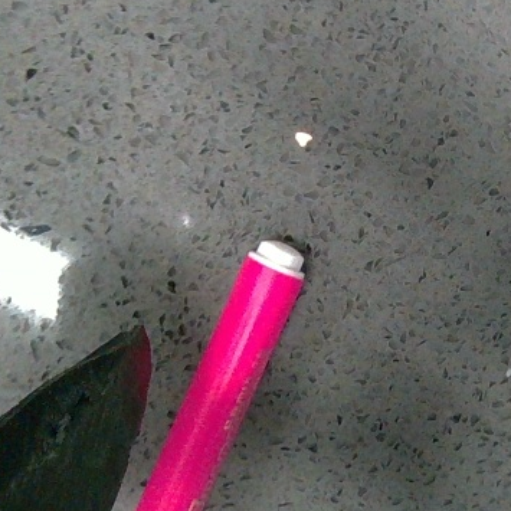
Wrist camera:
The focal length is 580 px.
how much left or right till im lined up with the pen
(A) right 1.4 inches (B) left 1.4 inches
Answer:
(B) left 1.4 inches
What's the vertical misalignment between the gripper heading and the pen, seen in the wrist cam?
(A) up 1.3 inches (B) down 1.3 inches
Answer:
(B) down 1.3 inches
